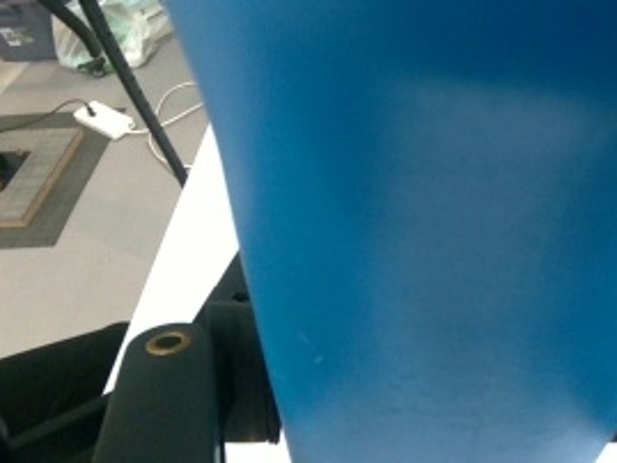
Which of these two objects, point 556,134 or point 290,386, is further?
point 290,386

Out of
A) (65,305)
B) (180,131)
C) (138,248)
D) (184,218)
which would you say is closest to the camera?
(184,218)

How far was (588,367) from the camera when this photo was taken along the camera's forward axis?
5.7cm

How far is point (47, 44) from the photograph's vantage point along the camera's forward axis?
247.8 cm

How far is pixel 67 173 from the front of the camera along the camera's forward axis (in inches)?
74.69

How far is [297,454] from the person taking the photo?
0.285 feet

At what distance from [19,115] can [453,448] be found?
253.9 centimetres

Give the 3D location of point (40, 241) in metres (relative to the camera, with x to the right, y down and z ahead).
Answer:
(-0.843, 0.033, 1.673)

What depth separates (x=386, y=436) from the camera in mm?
70

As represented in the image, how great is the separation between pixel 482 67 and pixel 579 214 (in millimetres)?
17

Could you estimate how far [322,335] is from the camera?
6.1cm

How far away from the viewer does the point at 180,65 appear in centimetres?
235.6

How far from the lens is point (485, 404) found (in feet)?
0.202

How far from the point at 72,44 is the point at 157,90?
1.553 feet

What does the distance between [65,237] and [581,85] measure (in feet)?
5.935

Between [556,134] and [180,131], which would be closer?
[556,134]

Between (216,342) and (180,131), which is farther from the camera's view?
(180,131)

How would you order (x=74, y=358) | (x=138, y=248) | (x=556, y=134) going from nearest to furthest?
(x=556, y=134), (x=74, y=358), (x=138, y=248)

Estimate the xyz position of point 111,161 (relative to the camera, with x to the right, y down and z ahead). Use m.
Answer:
(-0.716, -0.257, 1.909)

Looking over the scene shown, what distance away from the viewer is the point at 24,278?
1.570 meters

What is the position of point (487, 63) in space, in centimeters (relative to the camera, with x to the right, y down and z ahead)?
(1.3, -1.2, 3.5)

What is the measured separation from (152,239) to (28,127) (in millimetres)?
980
